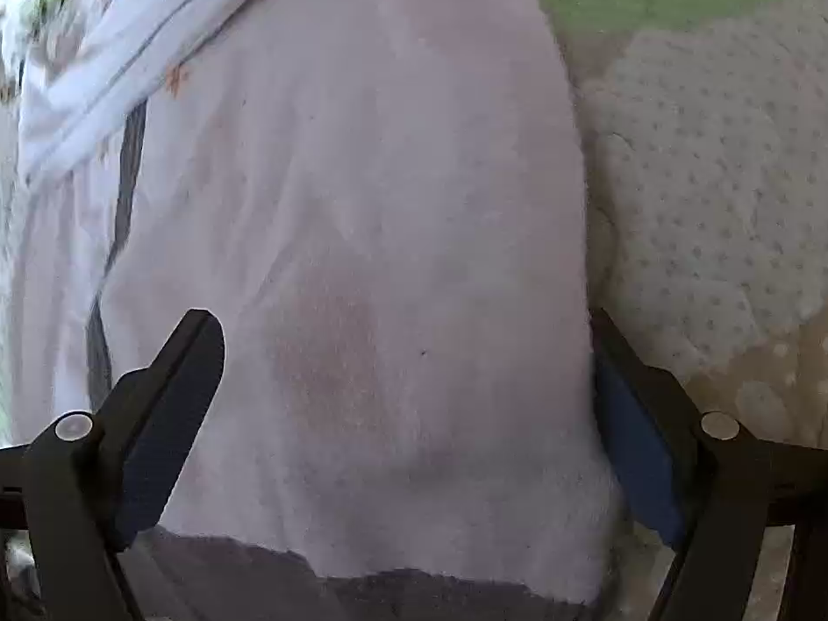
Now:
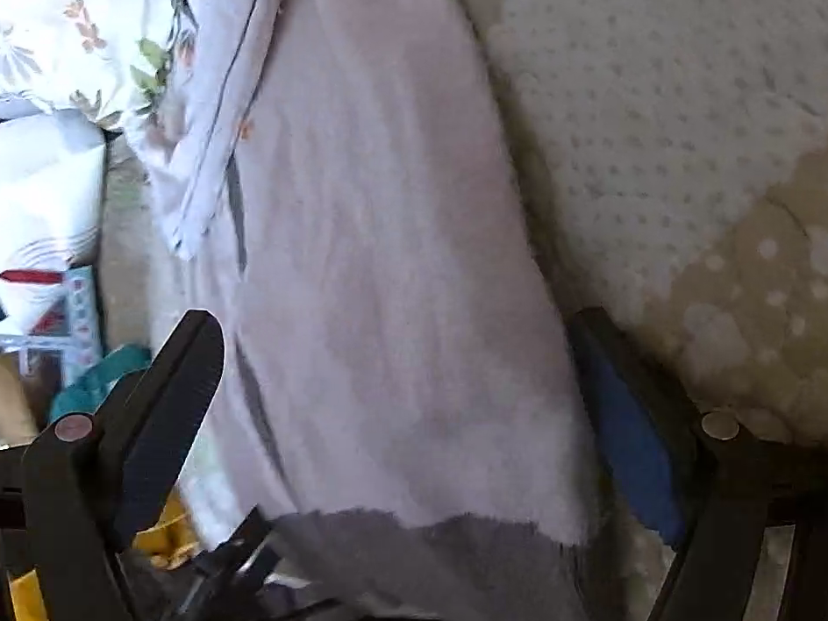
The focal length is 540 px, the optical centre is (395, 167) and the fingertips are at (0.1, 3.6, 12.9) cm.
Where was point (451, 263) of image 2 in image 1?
[506, 306]
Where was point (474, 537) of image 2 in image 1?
[406, 594]
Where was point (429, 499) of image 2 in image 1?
[367, 549]
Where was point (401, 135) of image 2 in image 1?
[460, 148]
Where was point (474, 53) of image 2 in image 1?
[570, 97]
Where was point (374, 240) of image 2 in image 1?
[373, 251]
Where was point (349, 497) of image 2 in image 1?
[223, 525]
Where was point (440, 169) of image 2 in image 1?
[508, 201]
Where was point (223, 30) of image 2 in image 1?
out of view
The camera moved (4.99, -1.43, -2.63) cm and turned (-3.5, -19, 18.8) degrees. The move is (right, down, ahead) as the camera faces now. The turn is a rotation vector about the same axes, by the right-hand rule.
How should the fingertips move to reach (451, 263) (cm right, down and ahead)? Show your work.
Same point in image 1: (506, 306)
Lens distortion: small
Without the rotation = (506, 306) rotated by (3.5, 19, -18.8) degrees = (750, 209)
Disparity in x = 750 − 451 = 299 px
Pixels from centre = 750 − 395 = 355 px
Depth = (focal length × move right − pixels from centre × move ahead) / disparity = (540 × 4.99 − 355 × (-2.63)) / 299 = (2694.6 − (-933.65)) / 299 = 3628.25 / 299 = 12.1 cm
Right of the camera = (x − centre x) × depth / focal length = (451 − 395) × 12.1 / 540 = 1.3 cm
Down from the camera = (y − centre y) × depth / focal length = (263 − 167) × 12.1 / 540 = 2.2 cm
Offset = (right, down, depth) − fingertips = (1.3, 2.2, 12.1) − (0.1, 3.6, 12.9) = (1.2, -1.4, -0.8) cm
Between the fingers? maybe
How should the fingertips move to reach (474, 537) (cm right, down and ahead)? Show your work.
Same point in image 1: (406, 594)
Lens distortion: too large to triangulate
Estimated depth ≈ 12.5 cm
Right of the camera ≈ 2.2 cm
Down from the camera ≈ 10.4 cm
Offset = (right, down, depth) − fingertips = (2.2, 10.4, 12.5) − (0.1, 3.6, 12.9) = (2.1, 6.8, -0.4) cm
Between the fingers? no
